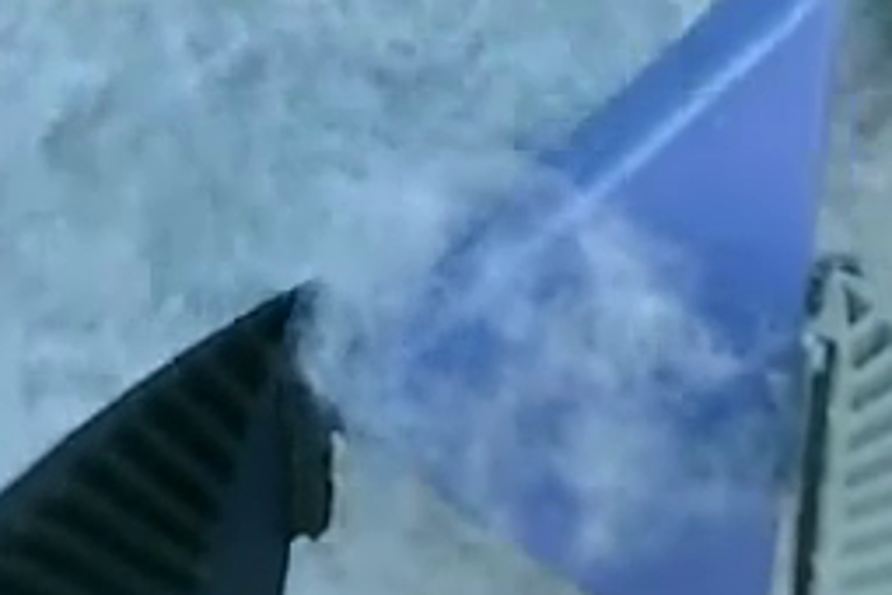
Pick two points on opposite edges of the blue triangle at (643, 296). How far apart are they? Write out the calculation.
Actual span ~ 2.7 cm
Edge pixels: (437, 270), (801, 317)
Span in the image = sqrt((801 - 437)**2 + (317 - 270)**2) = 367 px
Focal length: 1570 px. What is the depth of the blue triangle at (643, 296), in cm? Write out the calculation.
Depth = focal length * actual span / span in the image = 1570 * 2.7 / 367 = 11.6 cm
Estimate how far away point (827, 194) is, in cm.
12.7
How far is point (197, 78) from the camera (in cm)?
12.0
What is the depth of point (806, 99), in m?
0.11
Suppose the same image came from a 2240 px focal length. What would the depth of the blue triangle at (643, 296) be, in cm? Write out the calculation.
Depth = focal length * actual span / span in the image = 2240 * 2.7 / 367 = 16.5 cm
